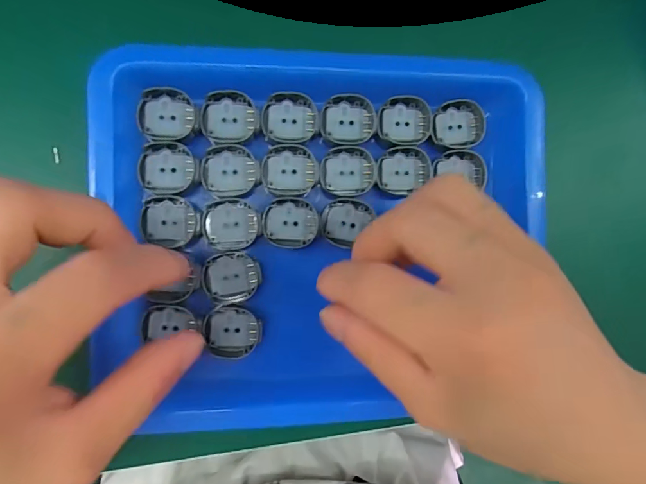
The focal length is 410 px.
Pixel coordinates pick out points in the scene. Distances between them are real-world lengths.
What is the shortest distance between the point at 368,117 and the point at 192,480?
0.29 metres

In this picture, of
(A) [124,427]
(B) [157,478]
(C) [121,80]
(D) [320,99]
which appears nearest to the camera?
(A) [124,427]

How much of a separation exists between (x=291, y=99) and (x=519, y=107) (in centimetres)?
11.7

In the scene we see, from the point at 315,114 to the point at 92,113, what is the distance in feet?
0.34

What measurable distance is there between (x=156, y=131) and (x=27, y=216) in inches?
3.47

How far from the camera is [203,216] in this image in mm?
206

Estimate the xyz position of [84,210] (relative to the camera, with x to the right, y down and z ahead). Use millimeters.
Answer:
(-84, -11, 146)

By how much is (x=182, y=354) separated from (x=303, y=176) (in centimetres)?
10.3

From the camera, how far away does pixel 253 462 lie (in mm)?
302

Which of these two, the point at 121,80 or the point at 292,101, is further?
the point at 292,101

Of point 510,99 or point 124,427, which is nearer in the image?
point 124,427

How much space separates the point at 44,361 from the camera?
11.7 cm

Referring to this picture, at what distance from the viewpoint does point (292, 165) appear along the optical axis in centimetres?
21.3

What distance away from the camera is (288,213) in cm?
21.2

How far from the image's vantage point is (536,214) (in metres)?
0.21

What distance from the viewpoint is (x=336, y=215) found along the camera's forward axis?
215mm

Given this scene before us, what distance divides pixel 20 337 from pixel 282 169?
13.3cm

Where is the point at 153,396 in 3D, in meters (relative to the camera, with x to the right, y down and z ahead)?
(-0.063, 0.057, 0.153)

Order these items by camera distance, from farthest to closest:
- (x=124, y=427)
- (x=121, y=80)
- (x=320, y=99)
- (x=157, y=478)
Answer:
(x=157, y=478) > (x=320, y=99) > (x=121, y=80) > (x=124, y=427)

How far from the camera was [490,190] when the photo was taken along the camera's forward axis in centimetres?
22.0

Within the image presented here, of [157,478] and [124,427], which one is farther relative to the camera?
[157,478]

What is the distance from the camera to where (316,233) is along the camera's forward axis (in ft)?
0.70

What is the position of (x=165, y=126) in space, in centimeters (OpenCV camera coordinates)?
(-7.7, -5.6, 20.3)
